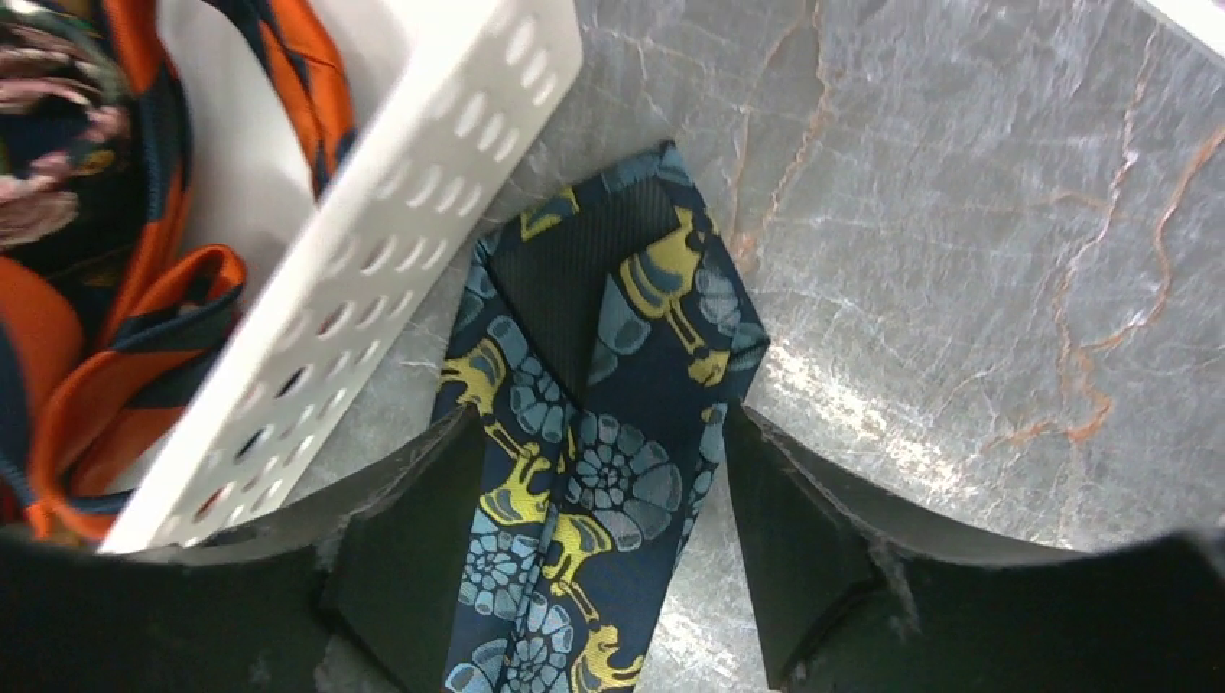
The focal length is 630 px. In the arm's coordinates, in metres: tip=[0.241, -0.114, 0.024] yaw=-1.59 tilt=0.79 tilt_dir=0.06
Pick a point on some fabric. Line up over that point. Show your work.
Fabric: pixel (605, 350)
Where the gripper would land: (605, 411)
Offset right in the image ≈ 0.000 m
Offset up in the image ≈ 0.016 m
Image right, in the arm's axes = (cos(yaw), sin(yaw)) = (cos(-1.59), sin(-1.59)) = (-0.019, -1.000)
Image up, in the arm's axes = (-sin(yaw), cos(yaw)) = (1.000, -0.019)
Move = offset right × image right + offset up × image up = 0.000 × (-0.019, -1.000) + 0.016 × (1.000, -0.019) = (0.016, 0.000) m
Goal = tip + move = (0.241, -0.114) + (0.016, 0.000) = (0.257, -0.114) m
Length of the move = √(0.016² + 0.000²) = 0.016 m
Lined up to begin with (within 0.02 m)? 0.016 < 0.02, so yes
